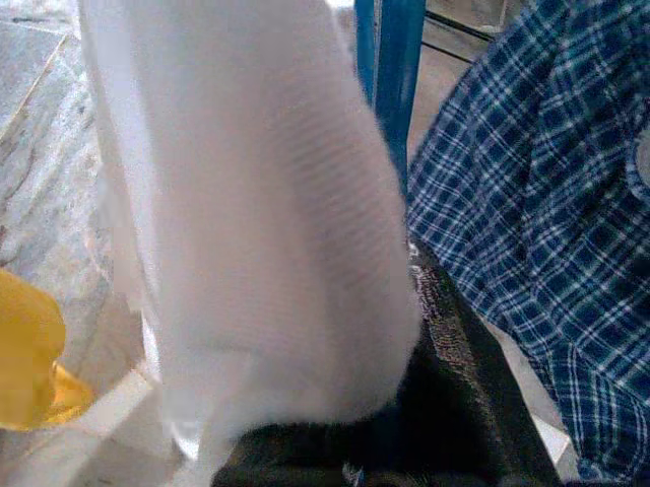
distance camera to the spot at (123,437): 65 centimeters
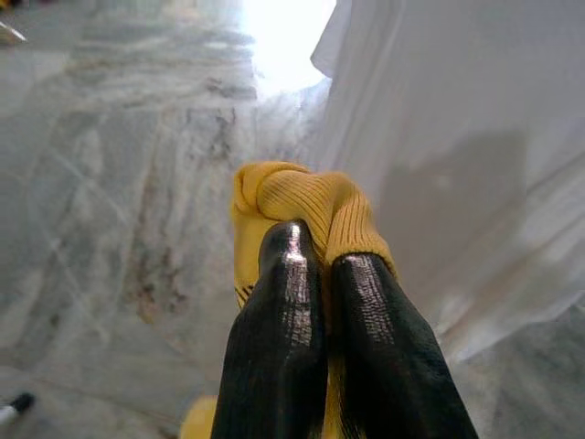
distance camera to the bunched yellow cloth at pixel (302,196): 9 centimeters
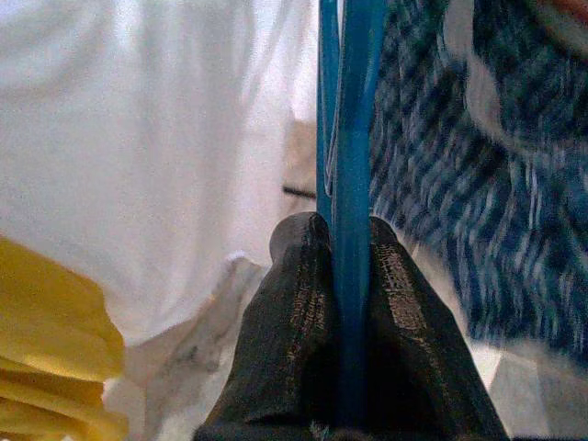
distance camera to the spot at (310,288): 7 centimeters
